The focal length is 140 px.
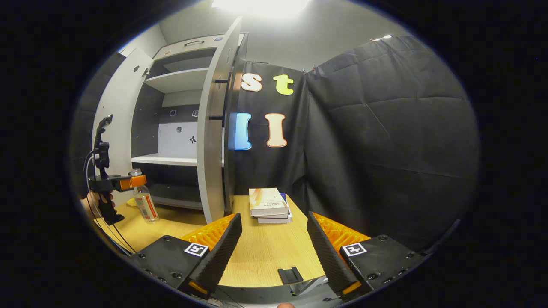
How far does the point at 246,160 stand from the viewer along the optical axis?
0.939 meters

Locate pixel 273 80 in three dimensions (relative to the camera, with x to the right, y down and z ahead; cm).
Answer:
(-0.7, -78.2, 104.0)

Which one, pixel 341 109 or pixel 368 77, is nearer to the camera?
pixel 368 77

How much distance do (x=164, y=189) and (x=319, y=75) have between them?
1.508 metres

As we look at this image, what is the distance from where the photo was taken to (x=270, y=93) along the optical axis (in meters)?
1.017

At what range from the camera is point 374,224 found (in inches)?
19.54

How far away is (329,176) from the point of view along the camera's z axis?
86.7 cm

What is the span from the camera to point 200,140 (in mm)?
222

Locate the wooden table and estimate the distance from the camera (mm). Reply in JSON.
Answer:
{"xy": [261, 252], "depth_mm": 377}

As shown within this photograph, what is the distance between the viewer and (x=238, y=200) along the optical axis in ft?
2.706

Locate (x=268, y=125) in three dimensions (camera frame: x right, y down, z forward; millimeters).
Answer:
(-47, -265, 994)

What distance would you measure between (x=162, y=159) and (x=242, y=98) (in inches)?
29.17

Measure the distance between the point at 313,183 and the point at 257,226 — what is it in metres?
0.610

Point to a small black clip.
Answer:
(290,274)

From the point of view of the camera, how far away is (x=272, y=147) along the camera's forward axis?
1.011m

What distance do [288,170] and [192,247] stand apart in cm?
104.7

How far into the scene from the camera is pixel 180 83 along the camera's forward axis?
1.544 ft

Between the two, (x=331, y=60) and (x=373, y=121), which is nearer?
(x=373, y=121)

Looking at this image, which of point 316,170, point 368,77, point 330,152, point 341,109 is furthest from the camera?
point 316,170

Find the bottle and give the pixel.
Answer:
[145,204]
